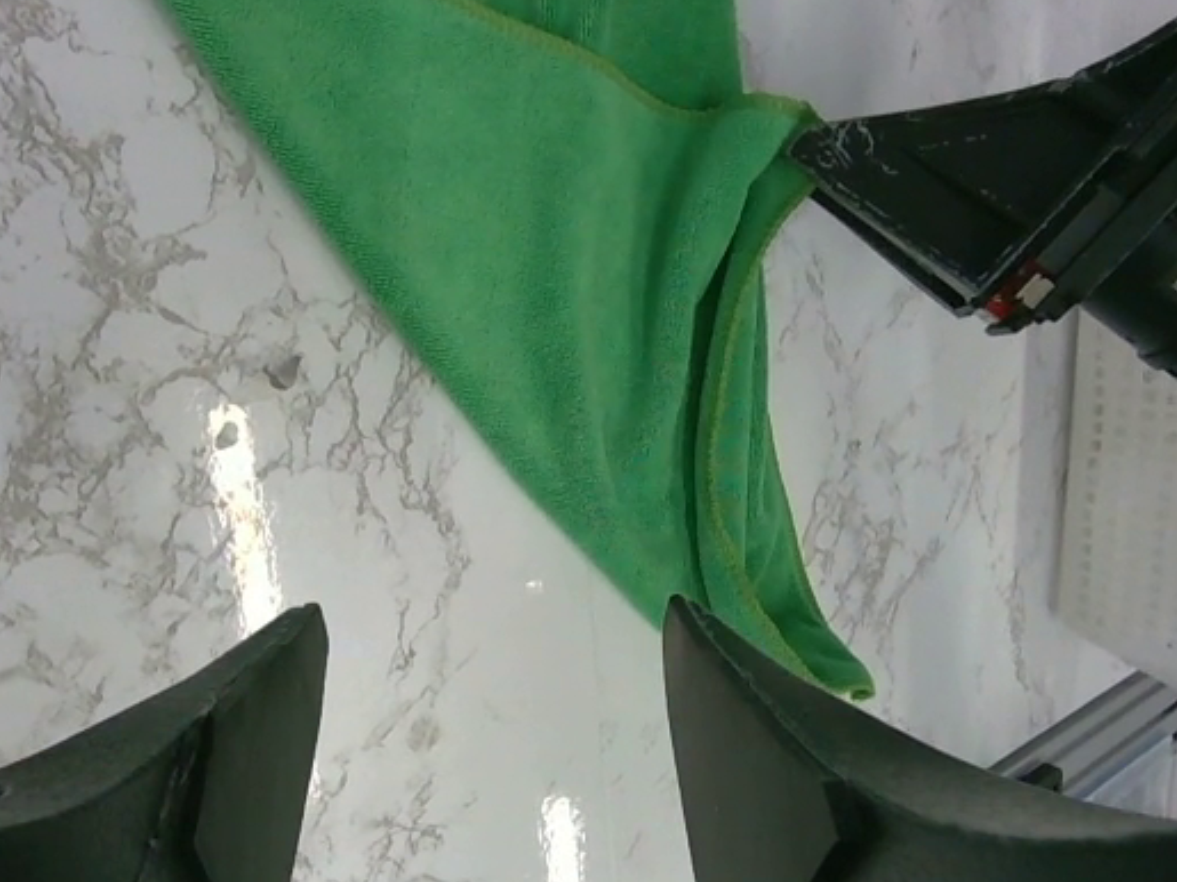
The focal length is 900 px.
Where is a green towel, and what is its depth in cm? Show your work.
Position in the image: (529, 147)
Endpoints: (438, 378), (804, 108)
Size in the image = sqrt((804 - 438)**2 + (378 - 108)**2) = 455 px
Physical size ~ 15.3 cm
Depth = focal length * physical size / size in the image = 900 * 15.3 / 455 = 30.3 cm
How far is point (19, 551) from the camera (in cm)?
23.7
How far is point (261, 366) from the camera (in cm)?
26.4
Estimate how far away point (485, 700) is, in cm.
33.1
